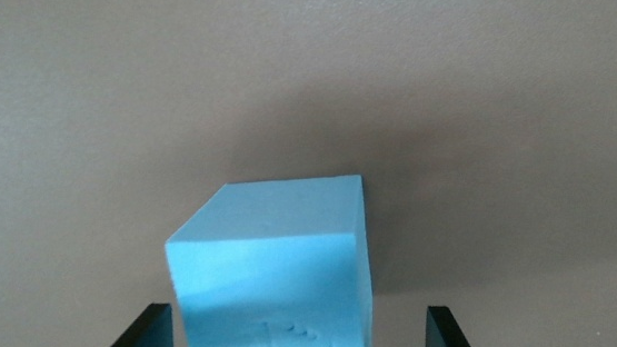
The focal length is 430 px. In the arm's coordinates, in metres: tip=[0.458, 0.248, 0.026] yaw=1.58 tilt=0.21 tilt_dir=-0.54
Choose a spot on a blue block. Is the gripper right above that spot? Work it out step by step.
Blue block: pixel (275, 291)
Spot straight below the gripper: (301, 314)
Gap right in the picture ~ -0.002 m
Gap up in the picture ~ 0.027 m
Picture right, in the arm's axes = (cos(yaw), sin(yaw)) = (cos(1.58), sin(1.58)) = (-0.009, 1.000)
Picture up, in the arm's axes = (-sin(yaw), cos(yaw)) = (-1.000, -0.009)
Move = gap right * picture right + gap up * picture up = -0.002 * (-0.009, 1.000) + 0.027 * (-1.000, -0.009) = (-0.027, -0.002) m
Goal = tip + move = (0.458, 0.248) + (-0.027, -0.002) = (0.431, 0.246) m
Length of the move = sqrt((-0.027)**2 + (-0.002)**2) = 0.027 m
Lined up (within 0.02 m)? 0.027 >= 0.02, so no
